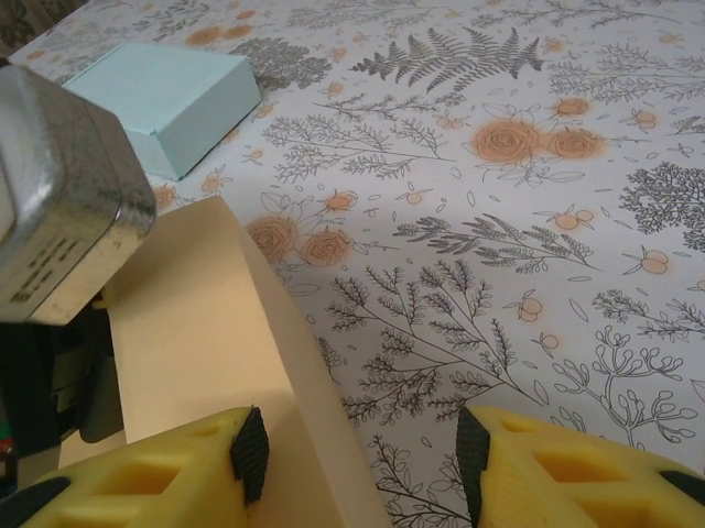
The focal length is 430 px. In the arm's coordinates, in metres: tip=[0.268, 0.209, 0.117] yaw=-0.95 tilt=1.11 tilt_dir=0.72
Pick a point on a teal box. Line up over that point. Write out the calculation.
Teal box: pixel (166, 99)
Where the gripper would land: (409, 504)
Offset right in the image ~ -0.152 m
Offset up in the image ~ 0.266 m
Image right, in the arm's axes = (cos(yaw), sin(yaw)) = (cos(-0.95), sin(-0.95)) = (0.582, -0.813)
Image up, in the arm's axes = (-sin(yaw), cos(yaw)) = (0.813, 0.582)
Move = offset right * image right + offset up * image up = -0.152 * (0.582, -0.813) + 0.266 * (0.813, 0.582) = (0.128, 0.278) m
Target = tip + move = (0.268, 0.209) + (0.128, 0.278) = (0.396, 0.487) m
Distance to move = sqrt(0.128**2 + 0.278**2) = 0.306 m
Lined up before moving (within 0.02 m)? 0.306 >= 0.02, so no
